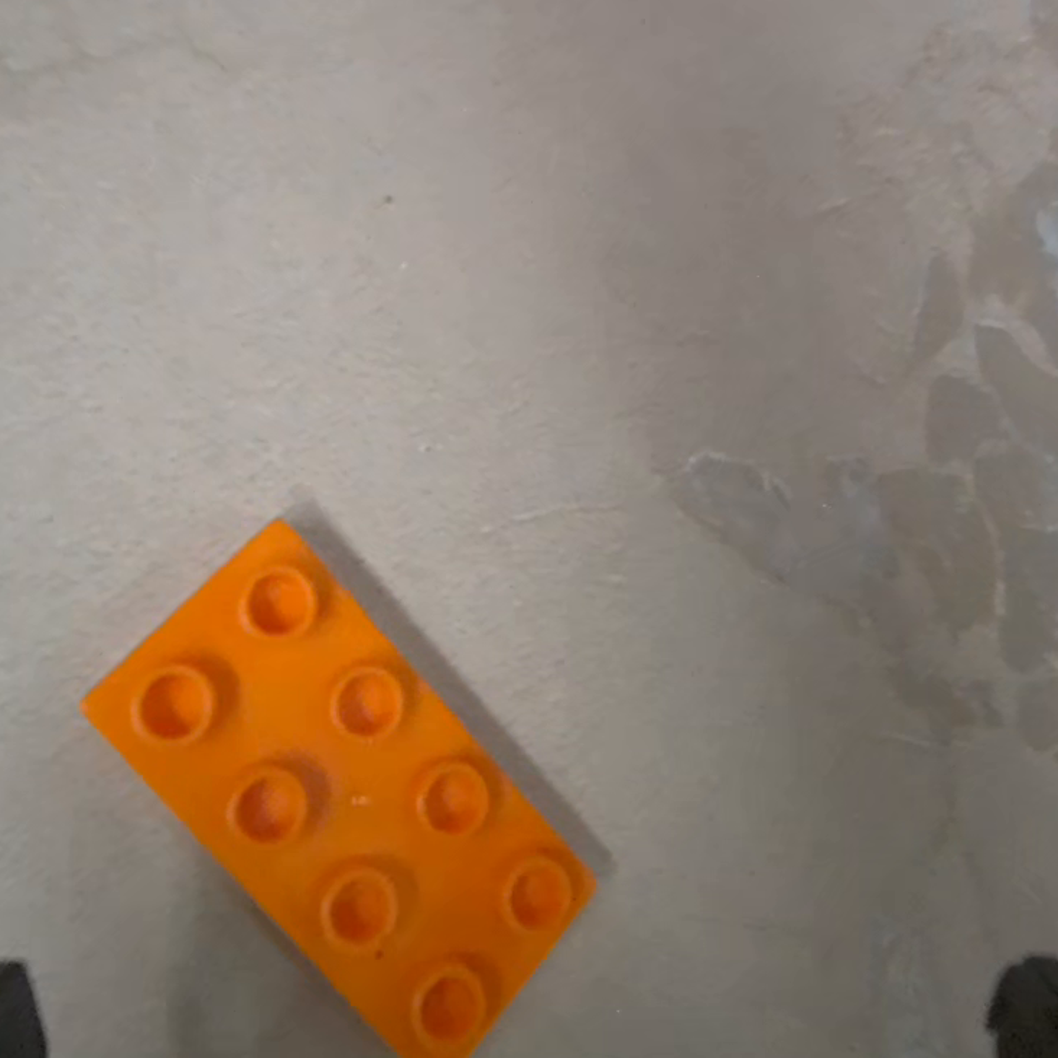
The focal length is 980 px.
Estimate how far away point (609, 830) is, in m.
0.146
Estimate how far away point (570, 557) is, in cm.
15.0
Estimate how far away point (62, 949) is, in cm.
12.1
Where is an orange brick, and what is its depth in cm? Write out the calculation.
Pixel: (270, 712)
Opposite edges: (177, 610), (524, 984)
Span in the image = sqrt((524 - 177)^2 + (984 - 610)^2) = 510 px
True span ≈ 6.3 cm
Depth = focal length * true span / span in the image = 980 * 6.3 / 510 = 12.1 cm
